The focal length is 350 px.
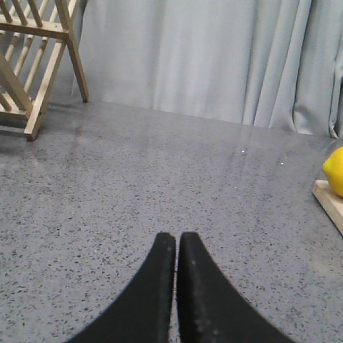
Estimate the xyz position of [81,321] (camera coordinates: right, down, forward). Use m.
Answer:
(-0.053, 0.089, 0.216)

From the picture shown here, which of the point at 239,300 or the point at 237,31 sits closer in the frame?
the point at 239,300

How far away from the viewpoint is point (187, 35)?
72.4 cm

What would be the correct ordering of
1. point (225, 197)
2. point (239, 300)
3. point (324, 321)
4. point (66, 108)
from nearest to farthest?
point (239, 300) → point (324, 321) → point (225, 197) → point (66, 108)

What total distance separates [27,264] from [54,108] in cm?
45.5

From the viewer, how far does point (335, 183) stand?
0.380 meters

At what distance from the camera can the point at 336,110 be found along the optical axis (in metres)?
0.724

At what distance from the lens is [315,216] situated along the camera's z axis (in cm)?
38.7

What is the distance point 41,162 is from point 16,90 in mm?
93

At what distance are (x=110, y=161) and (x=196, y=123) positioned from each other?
29.7 cm

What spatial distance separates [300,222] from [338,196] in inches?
2.67

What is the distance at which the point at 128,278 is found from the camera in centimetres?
25.5

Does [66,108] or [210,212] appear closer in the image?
[210,212]

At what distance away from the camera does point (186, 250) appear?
0.099 meters

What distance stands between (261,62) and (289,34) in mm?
74

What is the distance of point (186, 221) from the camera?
34.0cm

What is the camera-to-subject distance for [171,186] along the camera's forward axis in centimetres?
40.8

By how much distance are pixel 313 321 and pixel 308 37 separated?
0.607 m

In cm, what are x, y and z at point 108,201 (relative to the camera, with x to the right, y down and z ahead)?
(-6.3, 3.0, 35.6)

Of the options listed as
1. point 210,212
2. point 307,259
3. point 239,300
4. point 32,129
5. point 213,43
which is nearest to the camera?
point 239,300

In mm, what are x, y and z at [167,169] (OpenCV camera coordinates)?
(-5, -3, 458)

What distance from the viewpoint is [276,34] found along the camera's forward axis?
0.682 meters

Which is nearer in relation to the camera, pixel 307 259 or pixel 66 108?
pixel 307 259
